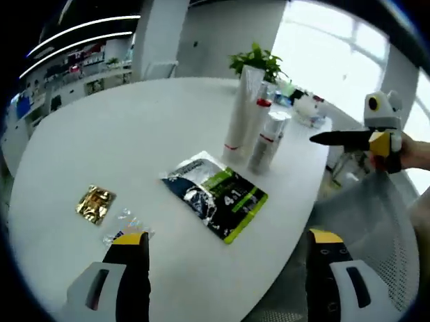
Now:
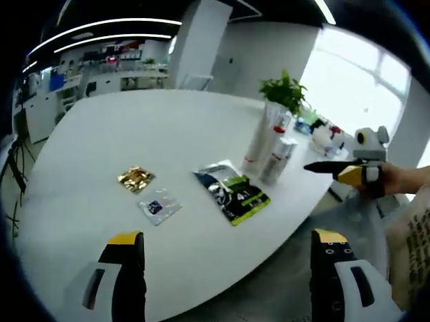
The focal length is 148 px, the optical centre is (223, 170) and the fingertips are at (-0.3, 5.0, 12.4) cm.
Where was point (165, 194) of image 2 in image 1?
[130, 220]
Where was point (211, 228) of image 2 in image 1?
[196, 253]
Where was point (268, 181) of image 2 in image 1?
[260, 171]
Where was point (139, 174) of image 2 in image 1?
[97, 196]
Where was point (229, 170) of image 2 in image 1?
[207, 164]
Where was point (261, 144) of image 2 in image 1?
[244, 124]
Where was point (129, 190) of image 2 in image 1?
[90, 222]
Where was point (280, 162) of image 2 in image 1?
[272, 144]
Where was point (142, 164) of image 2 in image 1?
[100, 181]
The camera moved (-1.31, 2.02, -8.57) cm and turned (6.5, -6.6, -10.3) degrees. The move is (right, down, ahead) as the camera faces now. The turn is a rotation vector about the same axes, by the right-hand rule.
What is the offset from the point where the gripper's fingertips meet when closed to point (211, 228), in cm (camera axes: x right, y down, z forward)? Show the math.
Same point in image 1: (196, 253)
Lens distortion: too large to triangulate
Estimated depth ≈ 23.7 cm
Right of the camera ≈ -1.9 cm
Down from the camera ≈ 9.9 cm
Offset = (right, down, depth) − fingertips = (-1.9, 9.9, 23.7) − (-0.3, 5.0, 12.4) = (-1.6, 4.9, 11.3) cm
If I closed now, would that point be between the fingertips? no
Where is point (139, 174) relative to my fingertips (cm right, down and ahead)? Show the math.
Same point in image 1: (97, 196)
Lens distortion: too large to triangulate
Estimated depth ≈ 28.0 cm
Right of the camera ≈ -17.9 cm
Down from the camera ≈ 0.9 cm
Offset = (right, down, depth) − fingertips = (-17.9, 0.9, 28.0) − (-0.3, 5.0, 12.4) = (-17.6, -4.1, 15.6) cm
If I closed now, would that point be between the fingertips? no
